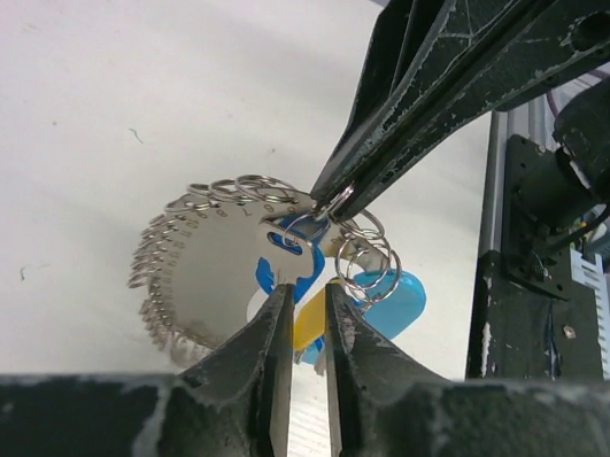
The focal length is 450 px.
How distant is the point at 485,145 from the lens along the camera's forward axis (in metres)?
0.49

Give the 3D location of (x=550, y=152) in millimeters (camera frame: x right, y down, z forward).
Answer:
(277, -86, 497)

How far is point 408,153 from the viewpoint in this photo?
12.2cm

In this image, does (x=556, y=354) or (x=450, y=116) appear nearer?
(x=450, y=116)

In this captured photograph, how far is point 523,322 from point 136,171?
33.5 centimetres

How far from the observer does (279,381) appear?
88 mm

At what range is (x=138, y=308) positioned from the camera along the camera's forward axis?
0.937 ft

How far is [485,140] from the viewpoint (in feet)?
1.62

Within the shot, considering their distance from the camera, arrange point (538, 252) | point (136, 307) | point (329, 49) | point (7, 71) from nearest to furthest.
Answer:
point (136, 307) < point (7, 71) < point (538, 252) < point (329, 49)

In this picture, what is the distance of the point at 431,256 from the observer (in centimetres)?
38.2

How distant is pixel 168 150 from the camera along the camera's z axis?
0.36m

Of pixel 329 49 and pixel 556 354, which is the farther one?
pixel 329 49

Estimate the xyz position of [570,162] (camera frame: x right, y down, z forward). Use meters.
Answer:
(0.238, -0.059, 0.394)

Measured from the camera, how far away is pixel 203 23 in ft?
1.49

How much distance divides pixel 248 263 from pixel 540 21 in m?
0.12

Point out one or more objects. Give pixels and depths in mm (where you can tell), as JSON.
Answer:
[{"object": "blue tag", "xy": [399, 297], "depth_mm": 172}, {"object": "silver key", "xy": [293, 244], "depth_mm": 154}, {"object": "yellow tag", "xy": [310, 319]}]

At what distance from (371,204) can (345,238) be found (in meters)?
0.24

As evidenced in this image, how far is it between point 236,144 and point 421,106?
0.925ft
